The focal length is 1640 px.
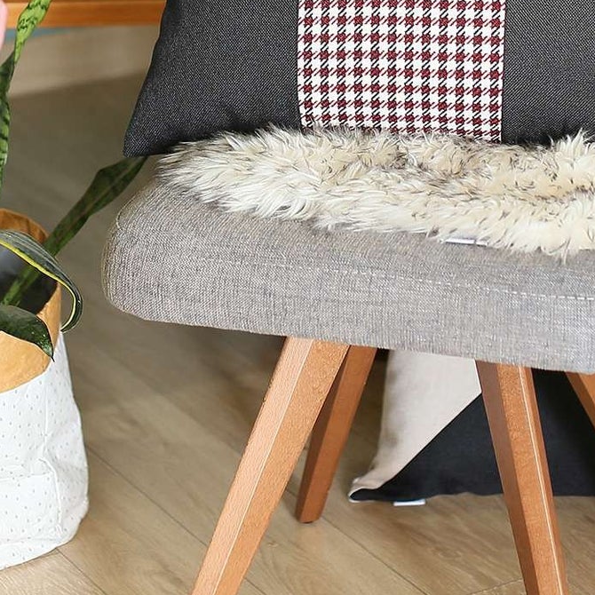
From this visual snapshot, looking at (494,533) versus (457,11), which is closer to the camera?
(457,11)

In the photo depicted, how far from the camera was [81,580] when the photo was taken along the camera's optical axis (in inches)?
66.9

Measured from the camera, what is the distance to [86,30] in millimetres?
3105

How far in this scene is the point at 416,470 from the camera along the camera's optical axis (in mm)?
1803

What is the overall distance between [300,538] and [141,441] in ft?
0.93

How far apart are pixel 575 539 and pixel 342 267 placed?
1.90 ft

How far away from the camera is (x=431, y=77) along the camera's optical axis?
1455 mm

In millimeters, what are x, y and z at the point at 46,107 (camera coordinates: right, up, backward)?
(-460, 349, -2993)

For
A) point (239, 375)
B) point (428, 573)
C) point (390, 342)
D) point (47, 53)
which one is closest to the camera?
point (390, 342)

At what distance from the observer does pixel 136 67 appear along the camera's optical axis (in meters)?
3.18

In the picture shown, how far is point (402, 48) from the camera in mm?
1453

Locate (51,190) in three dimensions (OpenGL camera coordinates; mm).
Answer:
(-394, 172, -2624)

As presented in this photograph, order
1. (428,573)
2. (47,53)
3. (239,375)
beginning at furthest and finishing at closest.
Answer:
(47,53) → (239,375) → (428,573)

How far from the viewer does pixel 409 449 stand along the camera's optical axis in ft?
5.88

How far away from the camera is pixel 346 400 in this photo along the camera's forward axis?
5.67ft

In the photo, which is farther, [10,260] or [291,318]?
[10,260]

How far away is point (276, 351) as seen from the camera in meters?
2.16

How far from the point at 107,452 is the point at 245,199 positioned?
62cm

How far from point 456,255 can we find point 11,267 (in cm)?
67

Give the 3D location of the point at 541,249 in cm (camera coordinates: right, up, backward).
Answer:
(20, 4, -132)

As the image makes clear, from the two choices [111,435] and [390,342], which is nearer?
[390,342]

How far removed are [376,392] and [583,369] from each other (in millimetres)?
797

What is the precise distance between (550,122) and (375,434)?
62cm
